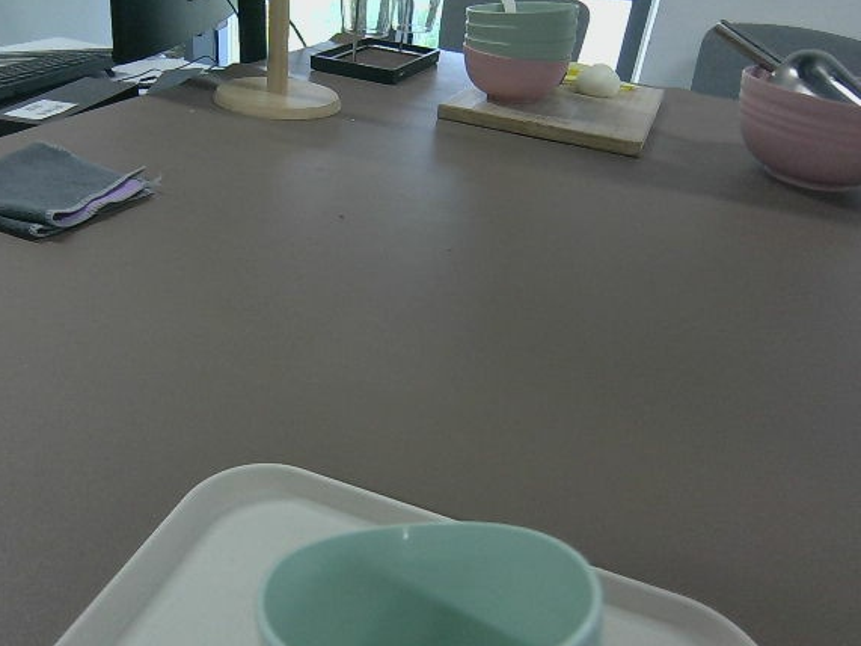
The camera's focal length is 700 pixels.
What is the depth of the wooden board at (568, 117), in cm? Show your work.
Actual span: about 26.0 cm
Opposite edges: (439, 113), (652, 121)
Span in pixels = sqrt((652 - 439)^2 + (121 - 113)^2) = 213 px
Distance = focal length * actual span / span in pixels = 700 * 26.0 / 213 = 85.4 cm
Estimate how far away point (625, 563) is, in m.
0.28
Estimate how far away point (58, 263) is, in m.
0.45
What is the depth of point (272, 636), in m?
0.15
